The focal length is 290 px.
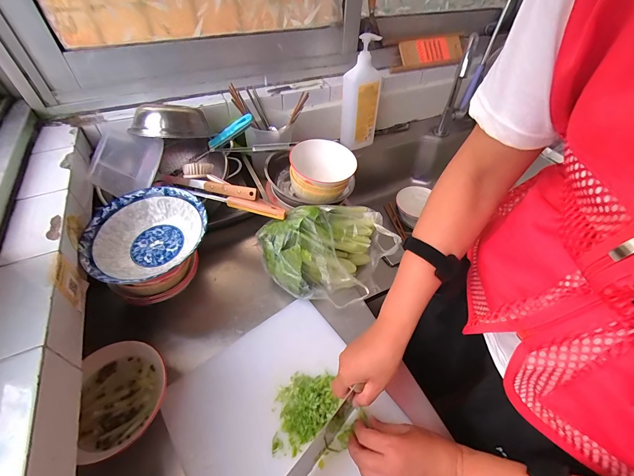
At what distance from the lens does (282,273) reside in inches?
20.91

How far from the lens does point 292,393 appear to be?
46.2 centimetres

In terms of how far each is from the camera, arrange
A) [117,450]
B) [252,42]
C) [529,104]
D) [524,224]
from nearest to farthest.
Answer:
[529,104] → [524,224] → [117,450] → [252,42]

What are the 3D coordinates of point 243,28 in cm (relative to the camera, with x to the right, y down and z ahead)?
(-18.7, -53.0, 73.5)

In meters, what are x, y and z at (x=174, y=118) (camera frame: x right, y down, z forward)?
(-0.289, -0.242, 0.591)

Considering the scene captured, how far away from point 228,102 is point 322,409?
746 millimetres

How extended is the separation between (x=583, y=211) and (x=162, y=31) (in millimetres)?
839

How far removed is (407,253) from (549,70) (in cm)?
23.8

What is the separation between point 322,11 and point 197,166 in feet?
1.878

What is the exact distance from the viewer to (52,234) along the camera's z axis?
1.410ft

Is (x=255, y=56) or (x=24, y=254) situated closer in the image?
(x=24, y=254)

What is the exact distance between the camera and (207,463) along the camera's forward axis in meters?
0.425

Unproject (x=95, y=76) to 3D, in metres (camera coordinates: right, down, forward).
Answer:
(-0.507, -0.369, 0.665)

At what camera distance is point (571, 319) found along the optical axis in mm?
268

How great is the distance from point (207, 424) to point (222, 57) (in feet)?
2.627

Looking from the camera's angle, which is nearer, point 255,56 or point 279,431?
point 279,431

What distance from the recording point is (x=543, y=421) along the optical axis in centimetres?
30.7

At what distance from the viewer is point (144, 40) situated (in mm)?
651

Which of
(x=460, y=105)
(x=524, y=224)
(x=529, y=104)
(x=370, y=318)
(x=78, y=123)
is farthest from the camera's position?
(x=460, y=105)

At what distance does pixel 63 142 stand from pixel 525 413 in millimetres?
870

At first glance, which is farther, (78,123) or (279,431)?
(78,123)

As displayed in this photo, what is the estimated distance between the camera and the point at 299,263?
0.535 m

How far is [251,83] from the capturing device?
803 millimetres
